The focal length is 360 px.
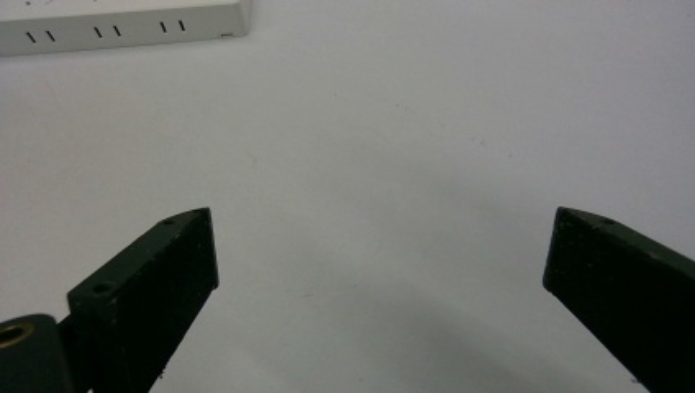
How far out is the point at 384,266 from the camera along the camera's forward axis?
0.469ft

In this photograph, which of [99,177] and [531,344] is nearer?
[531,344]

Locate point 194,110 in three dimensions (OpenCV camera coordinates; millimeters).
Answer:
(-88, -49, 204)

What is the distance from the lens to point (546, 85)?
0.687 feet

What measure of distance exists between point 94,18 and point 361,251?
23.6cm

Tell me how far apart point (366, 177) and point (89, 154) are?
0.146 metres

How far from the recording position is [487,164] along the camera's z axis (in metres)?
0.174

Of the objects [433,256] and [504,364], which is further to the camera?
[433,256]

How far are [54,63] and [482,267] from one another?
0.294 metres

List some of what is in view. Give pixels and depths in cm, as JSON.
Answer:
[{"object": "power strip", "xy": [123, 22], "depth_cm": 23.5}]

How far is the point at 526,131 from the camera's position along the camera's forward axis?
186mm

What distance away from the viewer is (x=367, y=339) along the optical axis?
0.415ft

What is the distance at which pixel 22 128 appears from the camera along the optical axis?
200mm

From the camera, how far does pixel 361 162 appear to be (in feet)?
0.580

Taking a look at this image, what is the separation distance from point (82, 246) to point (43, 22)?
0.175 m

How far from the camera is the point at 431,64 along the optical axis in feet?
0.737

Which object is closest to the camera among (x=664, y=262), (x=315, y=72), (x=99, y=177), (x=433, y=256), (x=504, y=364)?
(x=664, y=262)

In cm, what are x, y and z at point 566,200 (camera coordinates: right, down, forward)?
(9.9, 0.2, 16.0)
